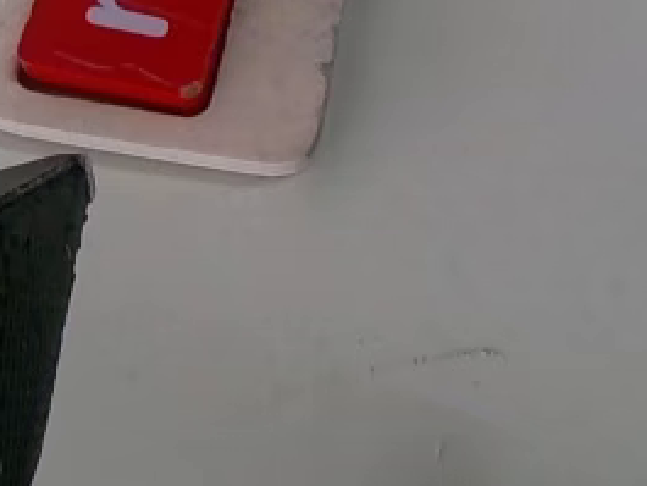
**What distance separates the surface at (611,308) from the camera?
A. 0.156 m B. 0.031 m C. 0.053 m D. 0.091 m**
A. 0.156 m

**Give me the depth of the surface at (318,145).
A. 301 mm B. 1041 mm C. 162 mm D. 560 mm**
C. 162 mm

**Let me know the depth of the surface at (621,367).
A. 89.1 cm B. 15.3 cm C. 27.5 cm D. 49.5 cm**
B. 15.3 cm

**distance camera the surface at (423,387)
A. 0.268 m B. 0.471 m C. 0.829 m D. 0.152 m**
D. 0.152 m

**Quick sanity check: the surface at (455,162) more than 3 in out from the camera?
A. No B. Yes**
B. Yes

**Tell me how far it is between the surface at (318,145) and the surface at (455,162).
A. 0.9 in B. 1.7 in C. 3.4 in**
A. 0.9 in

